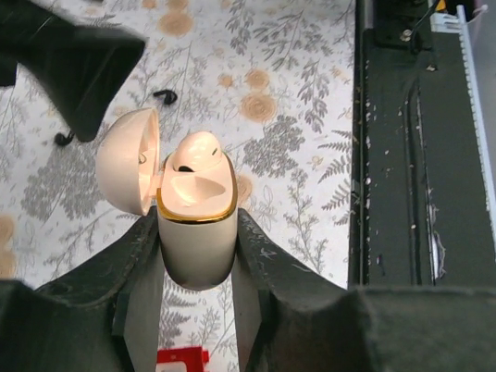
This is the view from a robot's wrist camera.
What's the distance between the case near x=194, y=195 and the pale earbud near x=200, y=153?
around 2.0cm
Looking at the pale earbud, how wide is it?
around 1.5cm
